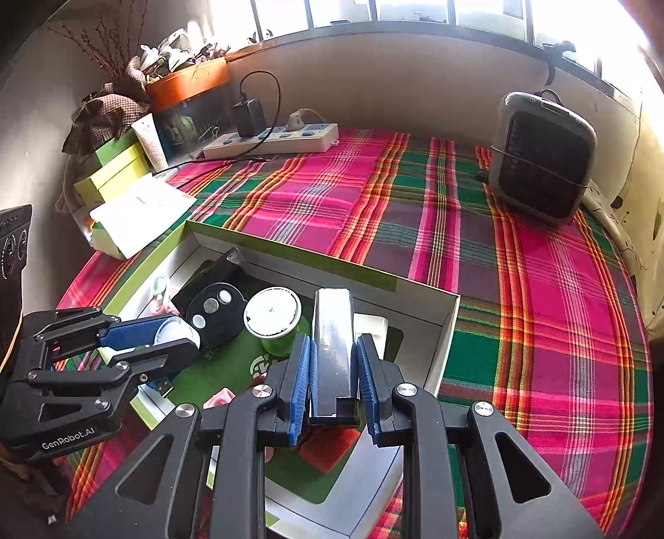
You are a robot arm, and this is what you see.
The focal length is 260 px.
Prompt: What's the distance to the spot at pixel (x=260, y=302) from the camera position (centimeters)?
Response: Approximately 15 cm

Prompt: Say which is nearer to the lens: the spot at pixel (x=250, y=241) or the spot at pixel (x=352, y=365).
Response: The spot at pixel (x=352, y=365)

Prompt: In this picture, how far from the camera is the spot at pixel (x=445, y=239) (centimeters)?
Response: Approximately 21 cm

Prompt: Estimate the true distance between the spot at pixel (x=524, y=225) and the spot at pixel (x=538, y=308). (in centimeters)
Response: Approximately 11 cm

Prompt: how far is the spot at pixel (x=260, y=302) from the spot at pixel (x=445, y=239) in real life
(in centimeters)
Response: Approximately 16 cm

Prompt: Is the spot at pixel (x=538, y=308) less than 40 cm away from where the picture was taken? Answer yes or no.
Response: Yes

